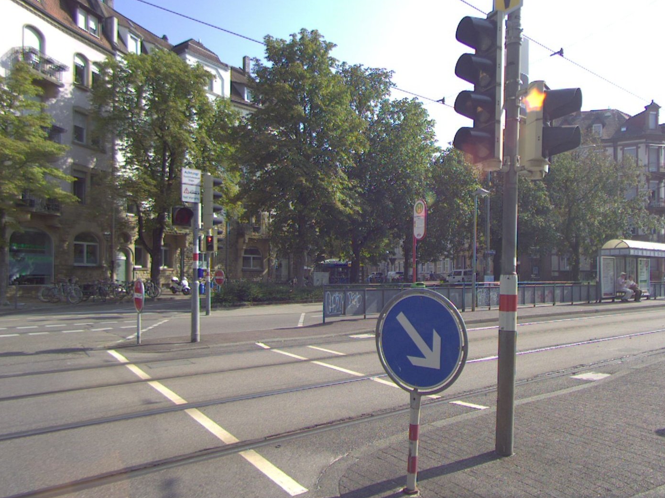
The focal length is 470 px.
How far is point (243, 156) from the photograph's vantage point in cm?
2299

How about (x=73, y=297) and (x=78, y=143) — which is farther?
(x=78, y=143)

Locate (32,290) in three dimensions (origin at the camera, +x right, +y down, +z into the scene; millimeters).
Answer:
(-16166, 2151, 26366)

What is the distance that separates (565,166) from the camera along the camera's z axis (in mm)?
35396

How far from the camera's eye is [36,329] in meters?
11.7

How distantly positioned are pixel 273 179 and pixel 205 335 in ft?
48.4

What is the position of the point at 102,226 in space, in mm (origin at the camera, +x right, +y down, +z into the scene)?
(-13054, -1205, 27703)

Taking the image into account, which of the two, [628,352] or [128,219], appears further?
[128,219]

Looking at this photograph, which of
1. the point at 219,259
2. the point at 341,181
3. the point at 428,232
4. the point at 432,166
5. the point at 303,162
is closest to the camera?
the point at 303,162

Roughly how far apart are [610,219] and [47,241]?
127ft

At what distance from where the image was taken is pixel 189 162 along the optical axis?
2933 cm

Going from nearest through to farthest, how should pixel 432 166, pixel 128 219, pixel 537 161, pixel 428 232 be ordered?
pixel 537 161 → pixel 432 166 → pixel 128 219 → pixel 428 232

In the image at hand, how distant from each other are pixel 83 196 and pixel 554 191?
100ft

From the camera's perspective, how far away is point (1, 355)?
7.99 meters

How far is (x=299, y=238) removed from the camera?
23517mm

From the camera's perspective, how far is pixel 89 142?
90.3 feet

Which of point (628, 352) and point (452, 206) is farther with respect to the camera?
point (452, 206)

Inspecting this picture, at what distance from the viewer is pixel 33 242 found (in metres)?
26.6

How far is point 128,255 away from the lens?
109 ft

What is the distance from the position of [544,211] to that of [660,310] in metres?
15.5

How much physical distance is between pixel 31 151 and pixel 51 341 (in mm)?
13732

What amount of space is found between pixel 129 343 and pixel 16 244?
24546 millimetres

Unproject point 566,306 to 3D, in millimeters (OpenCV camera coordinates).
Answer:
(8408, 1978, 16365)
